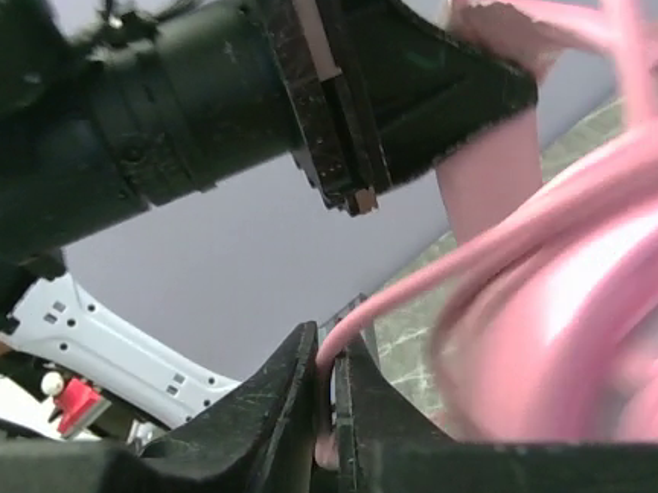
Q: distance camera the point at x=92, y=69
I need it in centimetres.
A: 18.5 centimetres
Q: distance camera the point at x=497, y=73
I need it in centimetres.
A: 23.0 centimetres
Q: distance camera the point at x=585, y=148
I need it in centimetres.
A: 64.1 centimetres
